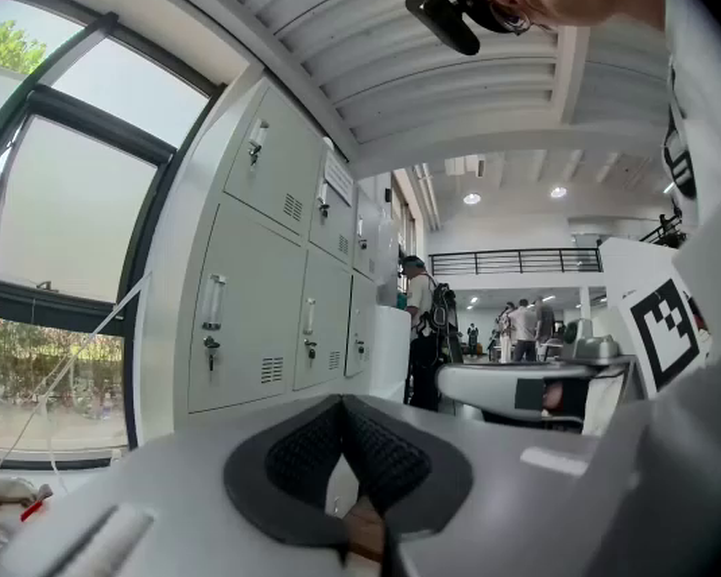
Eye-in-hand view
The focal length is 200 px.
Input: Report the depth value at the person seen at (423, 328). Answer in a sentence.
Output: It's about 1.658 m away.
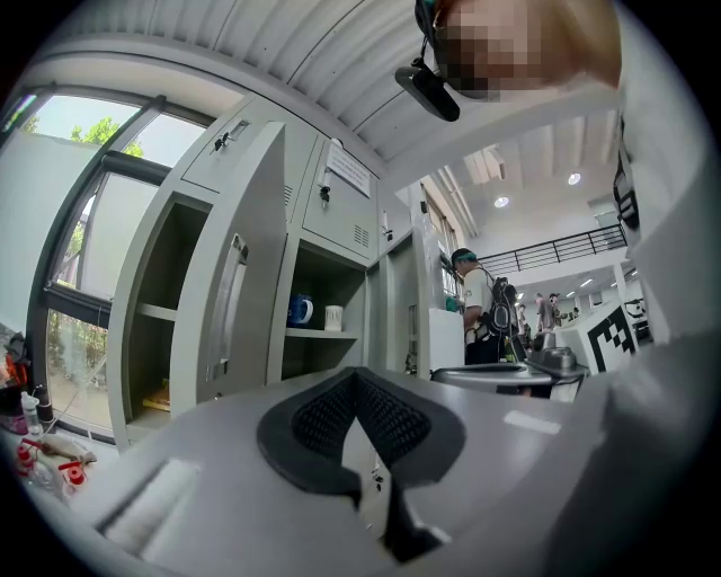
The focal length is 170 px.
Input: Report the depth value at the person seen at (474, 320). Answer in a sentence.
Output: It's about 1.146 m away.
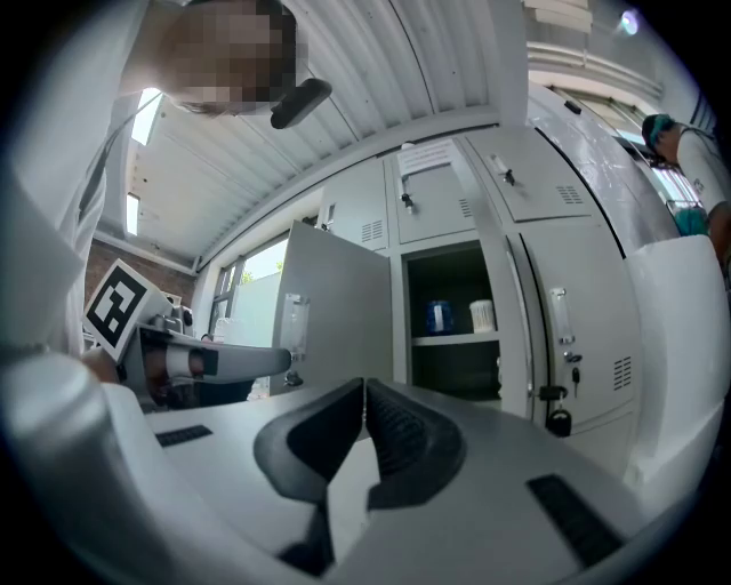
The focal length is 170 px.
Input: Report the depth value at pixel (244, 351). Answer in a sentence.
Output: It's about 0.122 m away.
